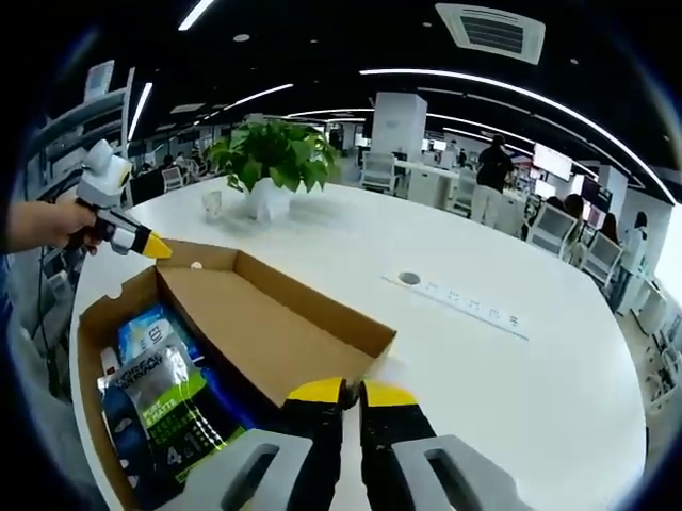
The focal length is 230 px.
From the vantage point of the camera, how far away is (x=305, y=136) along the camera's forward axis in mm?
509

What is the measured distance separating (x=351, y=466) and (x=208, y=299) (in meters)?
0.225

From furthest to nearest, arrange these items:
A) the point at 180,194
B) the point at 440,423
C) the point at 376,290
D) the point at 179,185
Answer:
the point at 179,185 → the point at 180,194 → the point at 376,290 → the point at 440,423

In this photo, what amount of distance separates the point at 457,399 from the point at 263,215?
0.624 m

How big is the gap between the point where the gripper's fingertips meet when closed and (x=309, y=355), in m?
0.088

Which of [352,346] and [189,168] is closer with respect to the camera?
[352,346]

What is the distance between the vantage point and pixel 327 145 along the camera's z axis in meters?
0.555

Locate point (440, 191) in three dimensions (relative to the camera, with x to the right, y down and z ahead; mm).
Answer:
(1247, -1145, 2799)

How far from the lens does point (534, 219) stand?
171.7cm

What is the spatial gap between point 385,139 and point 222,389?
18.892 feet

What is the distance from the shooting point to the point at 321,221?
0.618m

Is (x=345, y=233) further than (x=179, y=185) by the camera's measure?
No

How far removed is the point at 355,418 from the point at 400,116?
19.182 ft

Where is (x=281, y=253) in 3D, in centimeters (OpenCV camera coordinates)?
(-14.1, -4.1, 44.9)

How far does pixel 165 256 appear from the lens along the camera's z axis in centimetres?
23.0

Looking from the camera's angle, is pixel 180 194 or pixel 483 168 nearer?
pixel 180 194

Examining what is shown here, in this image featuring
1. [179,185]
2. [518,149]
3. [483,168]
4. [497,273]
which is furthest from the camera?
[518,149]

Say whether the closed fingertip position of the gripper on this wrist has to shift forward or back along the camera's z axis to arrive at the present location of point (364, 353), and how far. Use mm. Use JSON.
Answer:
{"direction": "forward", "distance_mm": 109}

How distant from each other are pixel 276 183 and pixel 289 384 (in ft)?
1.568

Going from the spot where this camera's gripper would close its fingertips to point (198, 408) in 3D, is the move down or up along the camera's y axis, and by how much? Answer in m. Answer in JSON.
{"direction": "down", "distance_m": 0.044}

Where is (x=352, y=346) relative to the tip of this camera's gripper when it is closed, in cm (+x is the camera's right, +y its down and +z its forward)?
(-0.9, 2.7, 11.8)

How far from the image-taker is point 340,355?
0.716 ft

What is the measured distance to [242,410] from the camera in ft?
0.429

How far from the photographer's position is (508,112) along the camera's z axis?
328.4cm

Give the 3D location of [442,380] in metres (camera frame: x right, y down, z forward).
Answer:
(0.108, 0.125, 0.227)

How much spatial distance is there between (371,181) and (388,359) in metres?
3.213

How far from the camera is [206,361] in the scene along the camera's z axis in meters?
0.161
